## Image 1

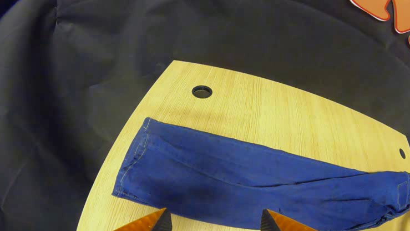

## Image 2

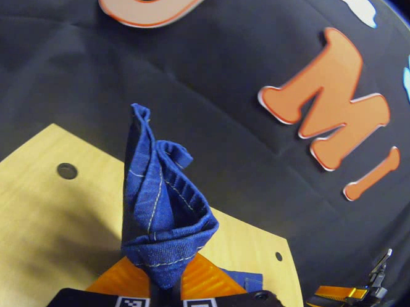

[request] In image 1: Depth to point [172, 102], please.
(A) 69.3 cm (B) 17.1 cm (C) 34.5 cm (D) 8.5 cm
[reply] (C)
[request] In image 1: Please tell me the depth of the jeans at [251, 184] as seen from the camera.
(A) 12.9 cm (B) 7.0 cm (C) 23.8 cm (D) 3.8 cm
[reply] (C)
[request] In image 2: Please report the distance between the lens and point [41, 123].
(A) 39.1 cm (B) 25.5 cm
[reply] (A)
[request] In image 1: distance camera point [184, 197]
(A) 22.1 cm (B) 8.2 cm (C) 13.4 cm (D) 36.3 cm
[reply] (A)
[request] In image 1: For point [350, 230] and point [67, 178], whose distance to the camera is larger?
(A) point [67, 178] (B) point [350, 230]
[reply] (A)
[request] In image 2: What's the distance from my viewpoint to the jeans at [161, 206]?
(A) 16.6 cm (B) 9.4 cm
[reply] (B)
